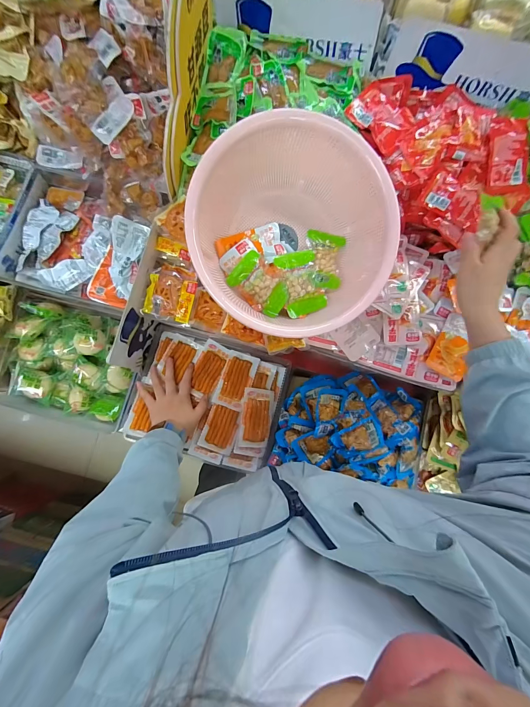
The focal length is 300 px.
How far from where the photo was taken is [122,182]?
56.9 centimetres

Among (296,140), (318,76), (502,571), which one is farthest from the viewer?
(318,76)

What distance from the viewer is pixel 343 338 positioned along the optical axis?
55.9 cm

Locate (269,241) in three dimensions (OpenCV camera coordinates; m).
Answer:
(0.007, -0.197, 0.526)

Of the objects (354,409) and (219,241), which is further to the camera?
(354,409)

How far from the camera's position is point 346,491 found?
0.315 meters

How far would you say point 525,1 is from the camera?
607mm

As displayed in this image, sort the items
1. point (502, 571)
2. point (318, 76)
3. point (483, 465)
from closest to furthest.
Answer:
point (502, 571)
point (483, 465)
point (318, 76)

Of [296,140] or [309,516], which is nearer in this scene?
[309,516]

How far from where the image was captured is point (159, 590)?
0.627 ft

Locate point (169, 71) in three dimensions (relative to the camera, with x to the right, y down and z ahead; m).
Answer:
(-0.136, -0.401, 0.425)

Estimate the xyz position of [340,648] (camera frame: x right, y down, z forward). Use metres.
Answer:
(0.044, 0.171, 0.173)

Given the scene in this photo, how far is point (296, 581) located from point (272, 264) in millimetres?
447

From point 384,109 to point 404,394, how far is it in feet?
1.753

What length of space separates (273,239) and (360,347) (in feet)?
0.826

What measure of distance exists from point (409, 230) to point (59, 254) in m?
0.692

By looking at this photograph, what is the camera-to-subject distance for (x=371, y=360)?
1.859 ft

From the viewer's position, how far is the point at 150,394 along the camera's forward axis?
24.14 inches

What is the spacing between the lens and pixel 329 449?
61.5 centimetres

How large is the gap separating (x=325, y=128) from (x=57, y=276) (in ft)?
1.777

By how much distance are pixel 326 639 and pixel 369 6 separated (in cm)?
80.5

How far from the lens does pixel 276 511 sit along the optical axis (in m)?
0.275
